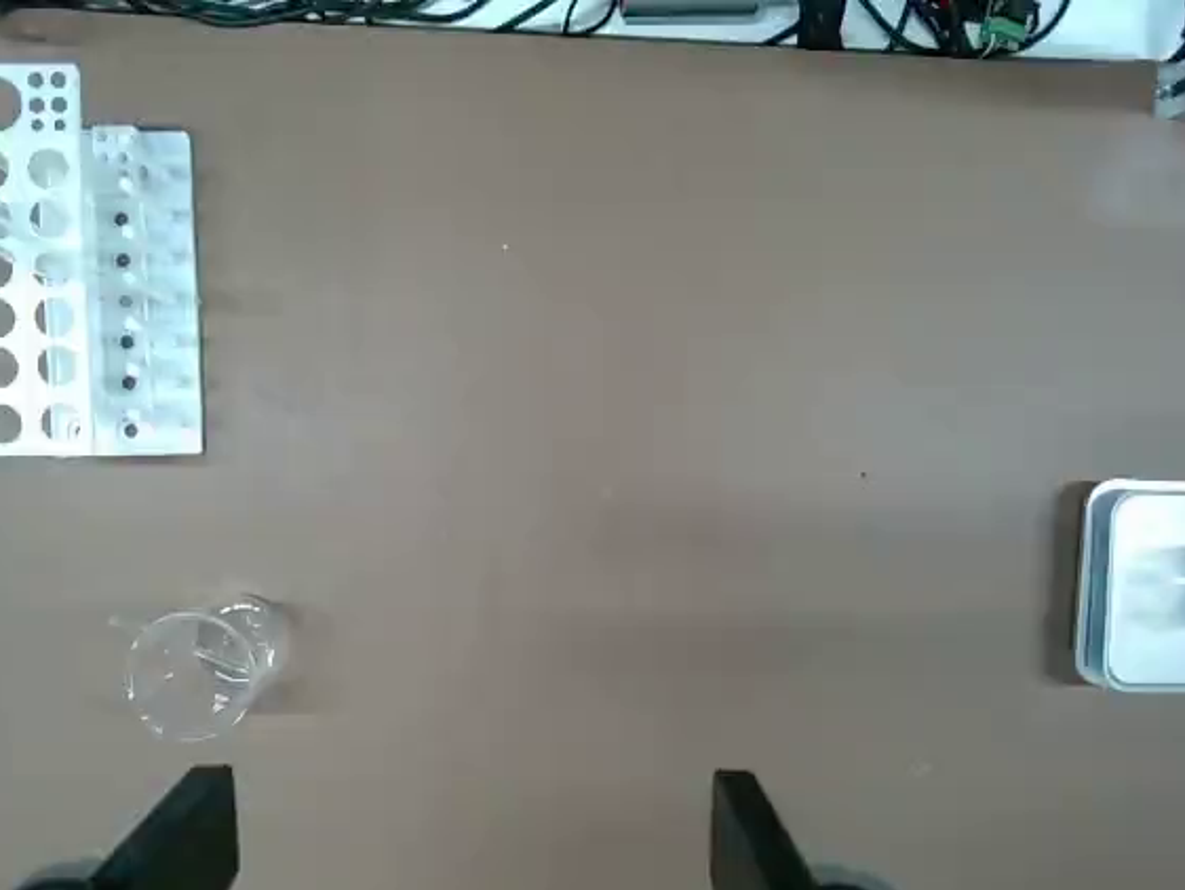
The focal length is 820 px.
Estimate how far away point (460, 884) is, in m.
0.596
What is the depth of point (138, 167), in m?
0.548
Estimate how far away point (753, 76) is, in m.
0.574
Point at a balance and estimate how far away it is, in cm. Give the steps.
Position in the image: (1133, 585)
Edge pixels: (1131, 479), (1131, 692)
Size in pixels = 692 - 479 = 213 px
Actual size ~ 14.9 cm
Distance = focal length * actual size / size in pixels = 820 * 14.9 / 213 = 57.4 cm
